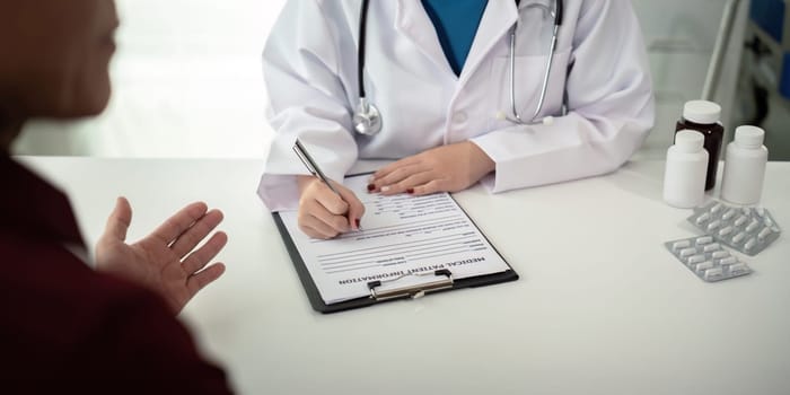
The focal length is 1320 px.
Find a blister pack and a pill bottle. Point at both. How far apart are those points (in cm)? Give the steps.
Blister pack: pixel (737, 226), depth ≈ 153.2 cm
Pill bottle: pixel (709, 129), depth ≈ 159.2 cm
Gap across the image ≈ 11.7 cm
Depth gap = 159.2 − 153.2 = 6.0 cm
Straight-line distance = √(gap across the image² + depth gap²) = √(11.7² + 6.0²) = 13.1 cm
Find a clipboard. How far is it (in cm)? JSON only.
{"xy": [392, 291], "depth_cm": 141.4}
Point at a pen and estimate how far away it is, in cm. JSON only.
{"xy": [315, 169], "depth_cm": 153.6}
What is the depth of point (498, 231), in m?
1.550
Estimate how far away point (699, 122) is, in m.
1.589
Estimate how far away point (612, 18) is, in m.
1.691
